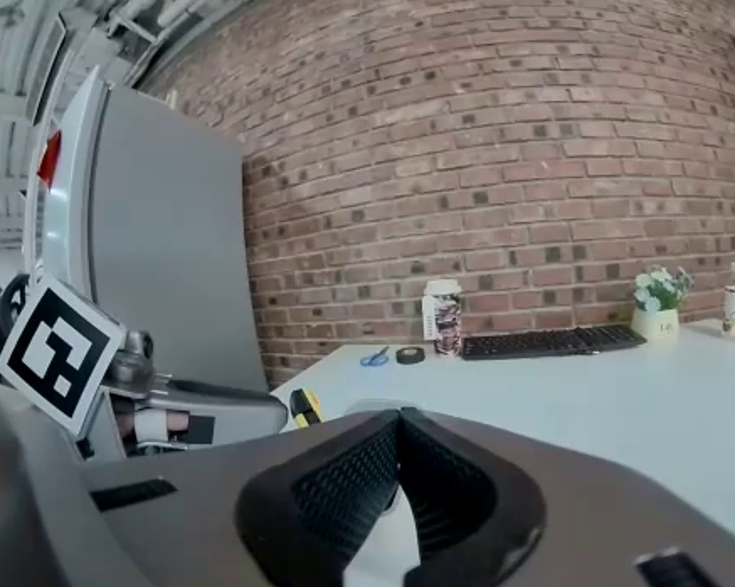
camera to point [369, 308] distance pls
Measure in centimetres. It's roughly 77.2cm from the lens.
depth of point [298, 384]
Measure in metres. It's about 0.560m away.
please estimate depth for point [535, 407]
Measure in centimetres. I'd say 32.3cm.
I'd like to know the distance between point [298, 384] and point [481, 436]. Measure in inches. Close to 21.4in.
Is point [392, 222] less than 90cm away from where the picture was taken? Yes
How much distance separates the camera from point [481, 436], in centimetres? Approximately 7.6cm.
